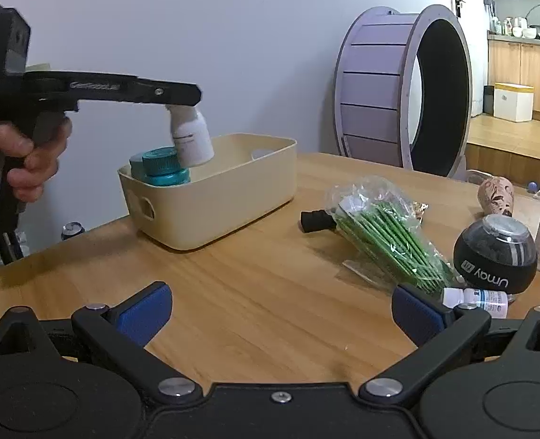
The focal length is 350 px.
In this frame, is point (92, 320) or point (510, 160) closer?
point (92, 320)

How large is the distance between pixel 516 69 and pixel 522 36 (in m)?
0.37

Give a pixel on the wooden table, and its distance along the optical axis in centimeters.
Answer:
(262, 289), 28.2 centimeters

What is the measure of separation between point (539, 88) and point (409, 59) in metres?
2.64

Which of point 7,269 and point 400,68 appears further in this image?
point 400,68

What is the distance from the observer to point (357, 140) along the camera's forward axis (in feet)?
3.98

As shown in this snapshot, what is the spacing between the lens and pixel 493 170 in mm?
1825

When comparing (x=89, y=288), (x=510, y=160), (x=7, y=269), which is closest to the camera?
(x=89, y=288)

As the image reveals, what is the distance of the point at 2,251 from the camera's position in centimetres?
43.9

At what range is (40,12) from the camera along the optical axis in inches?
24.12

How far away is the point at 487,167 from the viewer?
6.077 ft

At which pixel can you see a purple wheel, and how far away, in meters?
[404,90], 1.001 meters

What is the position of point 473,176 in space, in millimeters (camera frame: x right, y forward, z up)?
(1051, 1603, 212)

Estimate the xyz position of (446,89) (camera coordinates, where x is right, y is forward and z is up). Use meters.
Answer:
(0.889, 1.537, 0.646)

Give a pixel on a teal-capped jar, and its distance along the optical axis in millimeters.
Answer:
[163, 167], 327 millimeters

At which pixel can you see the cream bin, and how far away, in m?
(220, 195), 0.339 m

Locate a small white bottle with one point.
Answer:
(478, 297)

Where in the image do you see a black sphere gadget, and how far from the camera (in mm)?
[494, 259], 211 mm

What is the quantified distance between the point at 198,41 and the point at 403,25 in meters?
0.69

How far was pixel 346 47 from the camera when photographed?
1.14 meters

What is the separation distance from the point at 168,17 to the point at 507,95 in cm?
290.4

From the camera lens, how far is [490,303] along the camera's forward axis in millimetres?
196

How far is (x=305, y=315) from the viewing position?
24.9 cm
